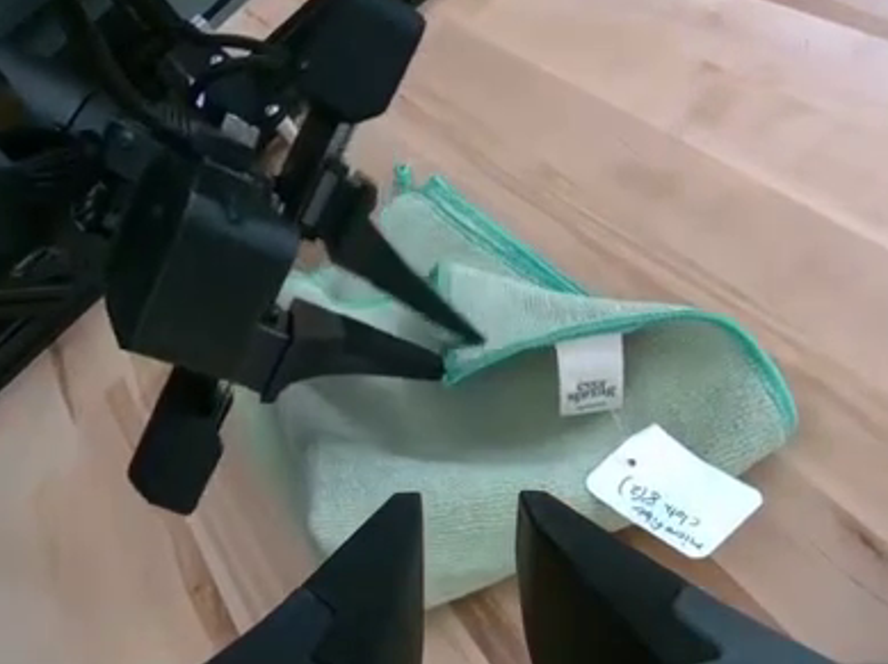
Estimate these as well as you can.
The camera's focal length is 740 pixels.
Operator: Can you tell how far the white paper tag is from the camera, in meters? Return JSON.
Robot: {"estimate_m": 0.269}
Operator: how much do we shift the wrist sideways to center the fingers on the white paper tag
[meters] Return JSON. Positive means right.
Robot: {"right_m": 0.087}
